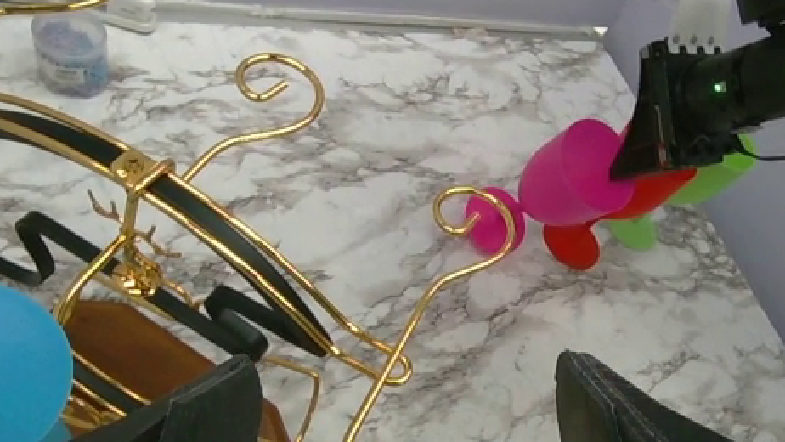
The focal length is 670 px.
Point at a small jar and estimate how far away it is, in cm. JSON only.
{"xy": [68, 38], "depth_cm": 58.0}
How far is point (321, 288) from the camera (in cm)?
61.2
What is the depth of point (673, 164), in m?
0.520
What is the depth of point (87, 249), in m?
0.332
